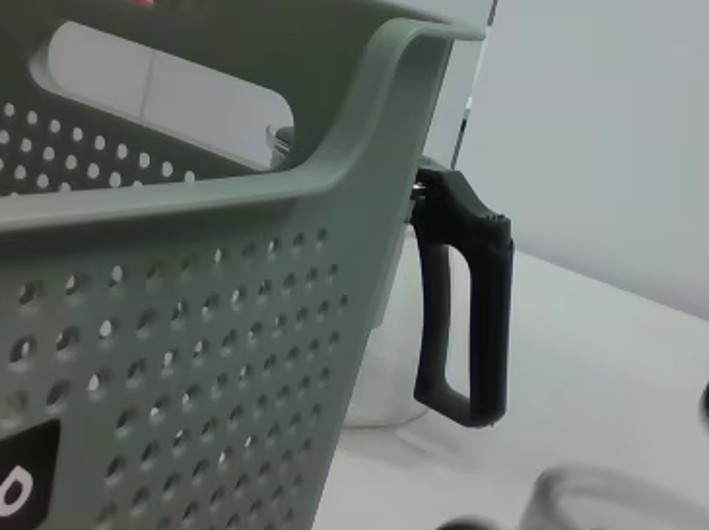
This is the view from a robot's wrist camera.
the black handle at <449, 214> size along longest axis: 4 inches.
the black handle at <449, 214> camera depth: 19 inches.
